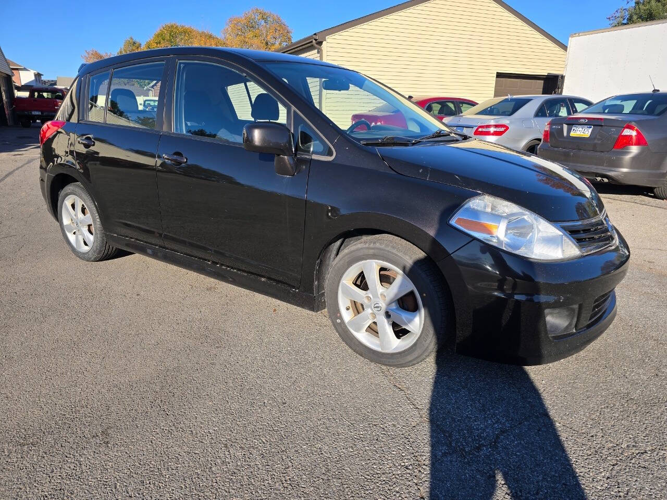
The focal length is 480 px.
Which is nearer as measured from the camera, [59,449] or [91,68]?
[59,449]

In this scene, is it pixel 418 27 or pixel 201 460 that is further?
pixel 418 27

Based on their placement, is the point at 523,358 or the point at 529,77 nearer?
the point at 523,358

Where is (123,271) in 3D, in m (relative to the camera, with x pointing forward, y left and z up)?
(4.29, 1.87, -0.19)

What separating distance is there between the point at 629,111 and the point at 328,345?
665 centimetres

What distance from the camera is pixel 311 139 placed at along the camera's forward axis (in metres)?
2.84

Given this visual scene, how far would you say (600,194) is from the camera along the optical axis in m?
7.72

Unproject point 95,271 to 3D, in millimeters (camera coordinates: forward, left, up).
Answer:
(4305, 2130, -189)

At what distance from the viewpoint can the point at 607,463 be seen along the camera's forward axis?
2.03 meters

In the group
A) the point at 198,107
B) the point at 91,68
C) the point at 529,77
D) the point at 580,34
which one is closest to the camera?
the point at 198,107

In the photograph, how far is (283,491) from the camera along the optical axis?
190cm

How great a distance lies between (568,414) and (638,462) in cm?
36

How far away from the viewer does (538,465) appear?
202 centimetres

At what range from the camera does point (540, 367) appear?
9.11 feet

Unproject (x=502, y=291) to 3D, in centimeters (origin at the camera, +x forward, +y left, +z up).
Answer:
(230, -81, -20)

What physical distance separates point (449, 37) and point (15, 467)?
20633 millimetres

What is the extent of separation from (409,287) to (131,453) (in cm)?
153

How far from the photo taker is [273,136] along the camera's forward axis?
2693 mm

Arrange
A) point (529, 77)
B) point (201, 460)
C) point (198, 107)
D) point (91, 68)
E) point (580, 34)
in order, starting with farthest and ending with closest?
point (529, 77)
point (580, 34)
point (91, 68)
point (198, 107)
point (201, 460)

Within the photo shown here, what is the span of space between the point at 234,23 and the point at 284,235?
71.1 meters

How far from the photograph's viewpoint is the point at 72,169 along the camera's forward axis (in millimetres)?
4109

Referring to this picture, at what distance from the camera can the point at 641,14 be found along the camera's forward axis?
3847 cm

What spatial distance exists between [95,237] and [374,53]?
1572cm
